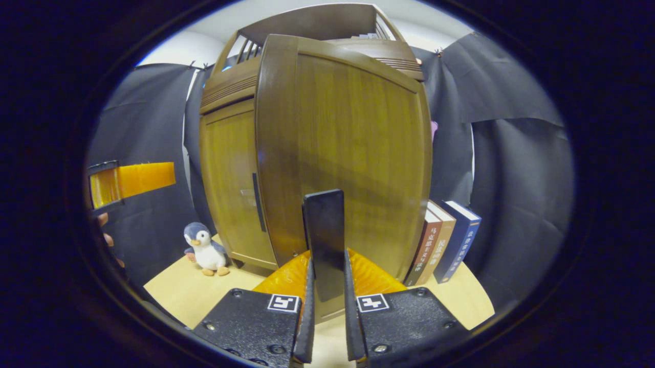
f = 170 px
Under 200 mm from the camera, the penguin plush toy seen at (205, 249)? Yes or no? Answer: No
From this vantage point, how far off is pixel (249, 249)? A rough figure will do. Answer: 423 mm
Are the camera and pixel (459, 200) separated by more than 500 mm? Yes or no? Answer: Yes
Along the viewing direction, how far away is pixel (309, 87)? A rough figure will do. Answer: 131 mm
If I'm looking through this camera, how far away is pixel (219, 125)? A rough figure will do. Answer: 318 mm
